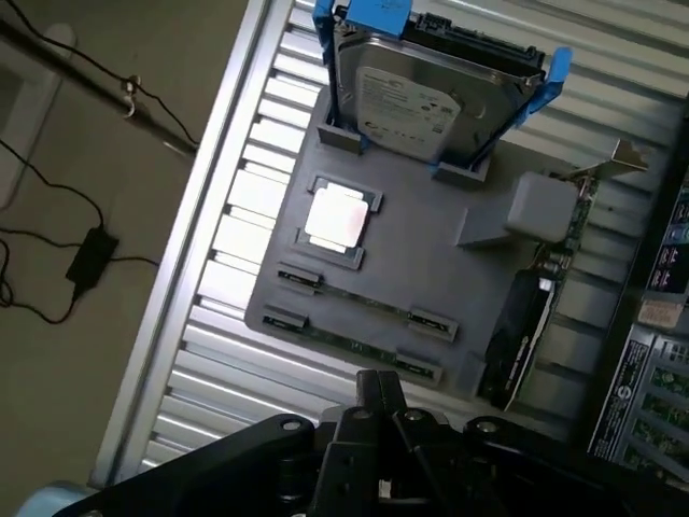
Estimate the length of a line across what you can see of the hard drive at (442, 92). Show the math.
Real span ~ 10.2 cm
Edges: (333, 57), (519, 117)
Span in pixels = sqrt((519 - 333)**2 + (117 - 57)**2) = 195 px
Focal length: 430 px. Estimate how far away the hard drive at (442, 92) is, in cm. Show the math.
Depth = focal length * real span / span in pixels = 430 * 10.2 / 195 = 22.5 cm
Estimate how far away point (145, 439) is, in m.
0.355
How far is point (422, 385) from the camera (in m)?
0.342
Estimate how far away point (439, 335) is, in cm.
31.8
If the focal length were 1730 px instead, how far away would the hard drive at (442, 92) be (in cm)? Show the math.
Depth = focal length * real span / span in pixels = 1730 * 10.2 / 195 = 90.5 cm
